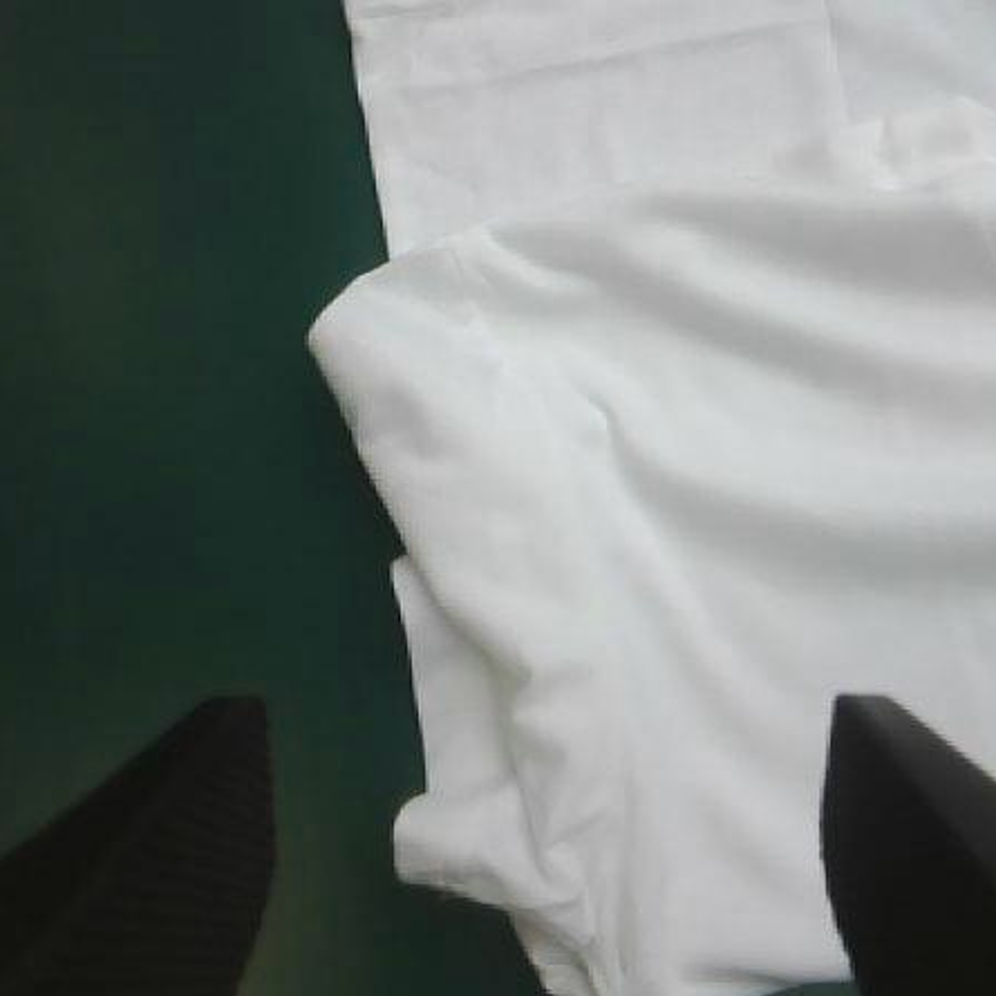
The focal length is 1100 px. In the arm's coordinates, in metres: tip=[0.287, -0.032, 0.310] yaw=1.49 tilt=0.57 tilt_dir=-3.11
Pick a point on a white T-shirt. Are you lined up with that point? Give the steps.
White T-shirt: at (739, 453)
Where the gripper would land: (604, 729)
Error right in the image ≈ 0.046 m
Error up in the image ≈ 0.086 m
Image right, in the arm's axes = (cos(yaw), sin(yaw)) = (cos(1.49), sin(1.49)) = (0.081, 0.997)
Image up, in the arm's axes = (-sin(yaw), cos(yaw)) = (-0.997, 0.081)
Move = error right · image right + error up · image up = 0.046 · (0.081, 0.997) + 0.086 · (-0.997, 0.081) = (-0.082, 0.053) m
Goal = tip + move = (0.287, -0.032) + (-0.082, 0.053) = (0.205, 0.021) m
Distance to move = √((-0.082)² + 0.053²) = 0.098 m
Lined up (within 0.02 m)? 0.098 ≥ 0.02, so no
